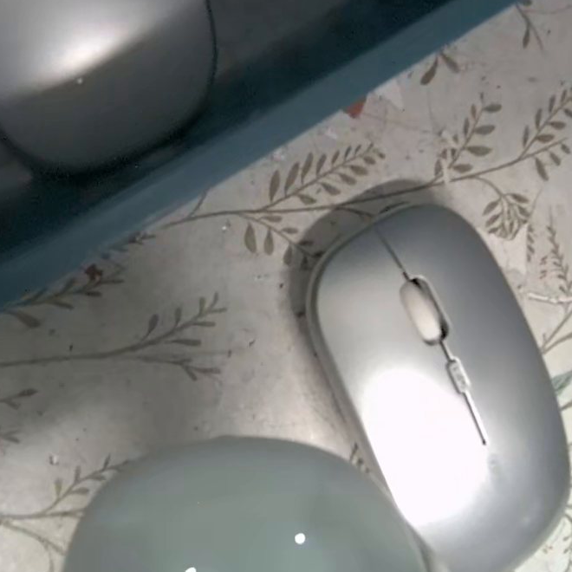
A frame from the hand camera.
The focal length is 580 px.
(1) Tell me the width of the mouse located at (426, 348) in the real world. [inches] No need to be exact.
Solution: Approx. 2 in
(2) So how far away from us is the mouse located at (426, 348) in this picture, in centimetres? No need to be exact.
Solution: Approx. 15 cm
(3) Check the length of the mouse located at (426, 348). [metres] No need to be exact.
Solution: Approx. 0.10 m
